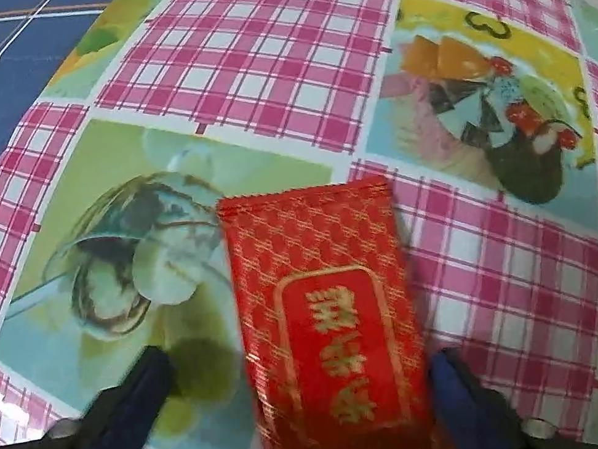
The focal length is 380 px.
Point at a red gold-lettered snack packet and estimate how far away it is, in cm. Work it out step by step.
Position in the image: (334, 356)
Edge pixels: (247, 369), (420, 339)
Size in pixels = sqrt((420 - 247)^2 + (369 - 339)^2) = 176 px
Actual size ≈ 5.4 cm
Distance = focal length * actual size / size in pixels = 380 * 5.4 / 176 = 11.7 cm
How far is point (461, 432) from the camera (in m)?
0.08
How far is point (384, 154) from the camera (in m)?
0.14
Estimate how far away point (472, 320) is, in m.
0.12
